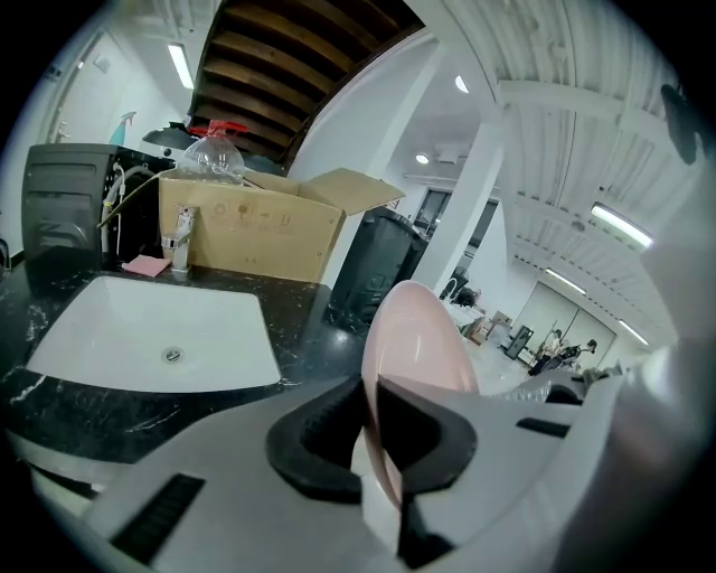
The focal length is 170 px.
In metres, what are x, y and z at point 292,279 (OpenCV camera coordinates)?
(-0.244, -0.037, 0.589)

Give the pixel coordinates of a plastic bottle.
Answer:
(213, 156)

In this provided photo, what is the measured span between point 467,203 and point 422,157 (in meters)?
5.754

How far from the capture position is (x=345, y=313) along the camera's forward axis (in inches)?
20.71

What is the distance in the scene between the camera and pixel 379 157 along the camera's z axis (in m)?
0.739

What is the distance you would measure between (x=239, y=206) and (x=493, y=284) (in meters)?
5.972

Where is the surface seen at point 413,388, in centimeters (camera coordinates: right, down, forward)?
(2.9, 5.4, 8.2)

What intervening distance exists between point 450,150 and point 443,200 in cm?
185.3

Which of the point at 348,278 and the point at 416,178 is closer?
the point at 348,278

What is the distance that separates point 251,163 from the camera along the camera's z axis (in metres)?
0.945

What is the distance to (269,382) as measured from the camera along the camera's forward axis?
0.221 meters

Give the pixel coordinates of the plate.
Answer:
(416, 335)

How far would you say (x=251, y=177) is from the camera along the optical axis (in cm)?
61.7

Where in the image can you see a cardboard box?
[252, 225]

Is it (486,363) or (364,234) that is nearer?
(364,234)

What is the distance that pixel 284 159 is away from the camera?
1738 millimetres

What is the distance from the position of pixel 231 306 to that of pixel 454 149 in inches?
268.23

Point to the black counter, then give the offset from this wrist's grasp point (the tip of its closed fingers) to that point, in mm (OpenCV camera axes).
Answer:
[301, 347], offset (-126, 64, 211)

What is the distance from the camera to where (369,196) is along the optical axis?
23.41 inches

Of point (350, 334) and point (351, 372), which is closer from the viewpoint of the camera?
point (351, 372)

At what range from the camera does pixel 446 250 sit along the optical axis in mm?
1247
